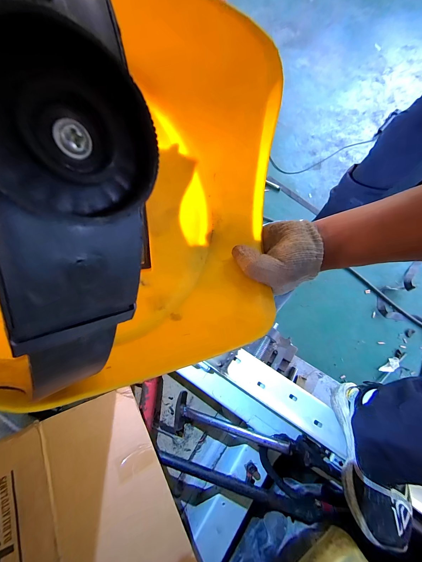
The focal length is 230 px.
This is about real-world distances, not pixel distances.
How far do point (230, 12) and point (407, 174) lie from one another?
1.574 ft

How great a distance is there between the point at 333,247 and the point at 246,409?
41.5 cm

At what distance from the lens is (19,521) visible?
33.3 cm

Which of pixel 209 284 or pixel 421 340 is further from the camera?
pixel 421 340

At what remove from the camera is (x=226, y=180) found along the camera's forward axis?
28.0 cm

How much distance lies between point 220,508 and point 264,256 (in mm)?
579

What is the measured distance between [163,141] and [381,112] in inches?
106.86

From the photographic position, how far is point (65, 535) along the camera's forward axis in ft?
1.110

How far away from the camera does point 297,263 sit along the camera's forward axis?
26.1 cm

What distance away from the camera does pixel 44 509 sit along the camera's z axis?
0.350m

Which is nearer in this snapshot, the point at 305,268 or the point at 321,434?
the point at 305,268

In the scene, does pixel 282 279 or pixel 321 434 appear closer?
pixel 282 279

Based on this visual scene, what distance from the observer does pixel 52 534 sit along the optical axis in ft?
1.089

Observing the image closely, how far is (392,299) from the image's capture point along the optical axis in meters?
1.609

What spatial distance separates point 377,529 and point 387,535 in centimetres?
1.3

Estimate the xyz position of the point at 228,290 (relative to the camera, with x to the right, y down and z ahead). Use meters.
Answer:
(0.020, 0.012, 0.264)

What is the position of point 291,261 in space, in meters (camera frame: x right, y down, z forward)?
(0.091, -0.021, 0.260)

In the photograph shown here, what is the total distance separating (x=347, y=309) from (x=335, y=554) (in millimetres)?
1489

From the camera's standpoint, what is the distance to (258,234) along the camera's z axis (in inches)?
12.00

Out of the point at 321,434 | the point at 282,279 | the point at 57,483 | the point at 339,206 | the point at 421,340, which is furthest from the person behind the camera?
the point at 421,340

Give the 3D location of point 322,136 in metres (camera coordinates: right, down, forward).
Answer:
(0.936, -1.203, 1.997)

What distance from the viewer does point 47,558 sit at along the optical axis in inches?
12.24

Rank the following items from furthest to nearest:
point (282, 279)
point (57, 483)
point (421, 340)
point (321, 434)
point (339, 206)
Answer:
point (421, 340), point (339, 206), point (321, 434), point (57, 483), point (282, 279)
